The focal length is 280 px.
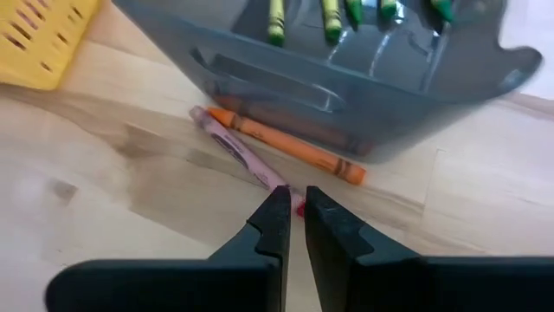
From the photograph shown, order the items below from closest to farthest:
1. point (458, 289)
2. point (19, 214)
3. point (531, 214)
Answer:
point (458, 289) → point (531, 214) → point (19, 214)

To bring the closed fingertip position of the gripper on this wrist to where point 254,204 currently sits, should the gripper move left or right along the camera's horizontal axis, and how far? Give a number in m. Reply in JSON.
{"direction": "left", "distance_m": 0.022}

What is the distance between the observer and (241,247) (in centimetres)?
6.2

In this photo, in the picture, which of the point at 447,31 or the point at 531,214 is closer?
the point at 531,214

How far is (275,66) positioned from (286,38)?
10.0 cm

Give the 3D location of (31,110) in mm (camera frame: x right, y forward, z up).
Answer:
(-160, 182, 29)

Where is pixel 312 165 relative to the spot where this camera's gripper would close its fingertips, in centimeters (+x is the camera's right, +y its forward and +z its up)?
(0.9, 3.9, 1.3)

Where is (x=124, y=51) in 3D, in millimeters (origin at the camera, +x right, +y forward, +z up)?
(-103, 190, 71)

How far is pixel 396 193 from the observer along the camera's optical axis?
0.460 ft

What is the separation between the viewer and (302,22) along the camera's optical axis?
175mm

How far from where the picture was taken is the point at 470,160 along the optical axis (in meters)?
0.141

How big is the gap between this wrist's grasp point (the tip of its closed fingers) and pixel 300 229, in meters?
0.037

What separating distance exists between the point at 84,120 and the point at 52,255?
0.263 feet

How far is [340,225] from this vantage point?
0.073 m

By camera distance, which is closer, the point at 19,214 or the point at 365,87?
the point at 365,87

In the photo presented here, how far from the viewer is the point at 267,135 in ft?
0.500

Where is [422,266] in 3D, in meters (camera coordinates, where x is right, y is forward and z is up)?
(0.020, 0.038, -0.015)

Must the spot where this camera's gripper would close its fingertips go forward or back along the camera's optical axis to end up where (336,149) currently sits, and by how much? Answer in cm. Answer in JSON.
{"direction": "forward", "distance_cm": 4.1}

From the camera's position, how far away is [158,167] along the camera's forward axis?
0.159 m

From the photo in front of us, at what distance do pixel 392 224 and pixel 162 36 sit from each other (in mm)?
128

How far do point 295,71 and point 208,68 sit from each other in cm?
4.5

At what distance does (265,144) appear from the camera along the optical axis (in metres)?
0.157

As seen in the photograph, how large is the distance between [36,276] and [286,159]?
14.5 centimetres

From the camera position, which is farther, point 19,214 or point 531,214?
point 19,214

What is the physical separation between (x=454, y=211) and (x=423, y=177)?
21mm

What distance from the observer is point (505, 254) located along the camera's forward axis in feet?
0.413

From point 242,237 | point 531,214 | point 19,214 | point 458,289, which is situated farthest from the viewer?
point 19,214
